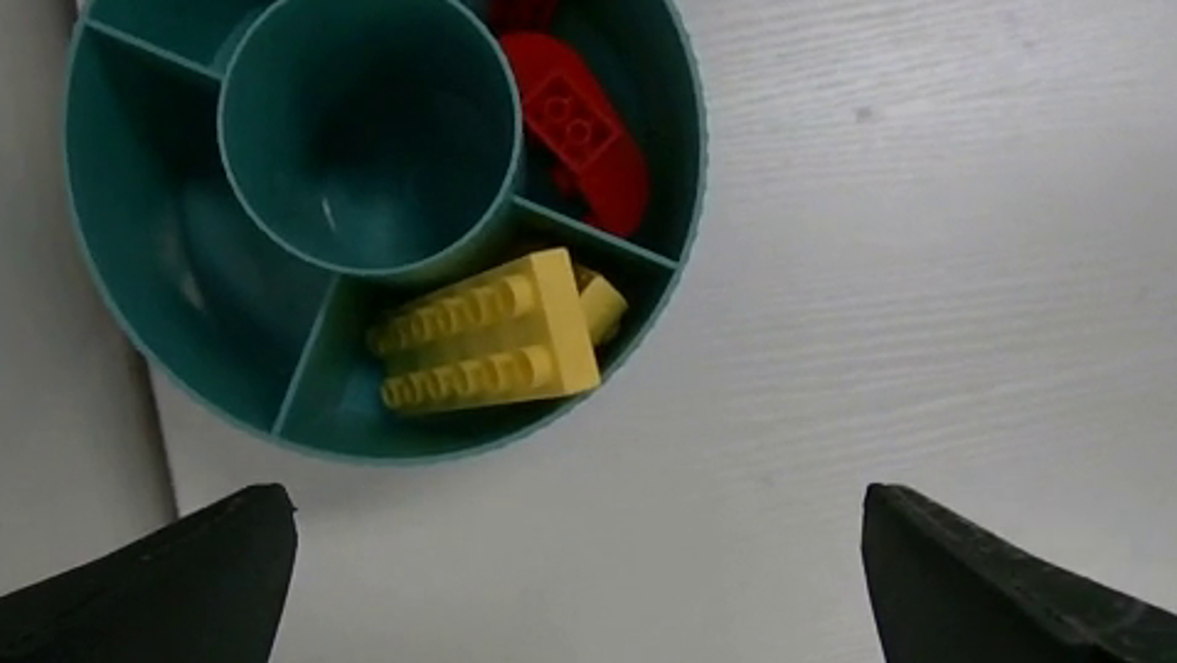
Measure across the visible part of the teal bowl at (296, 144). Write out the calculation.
True span ≈ 15.2 cm
Edge pixels: (65, 139), (702, 139)
Span in pixels = 702 − 65 = 637 px
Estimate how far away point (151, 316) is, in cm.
23.9
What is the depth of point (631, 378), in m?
0.33
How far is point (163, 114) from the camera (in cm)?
25.4
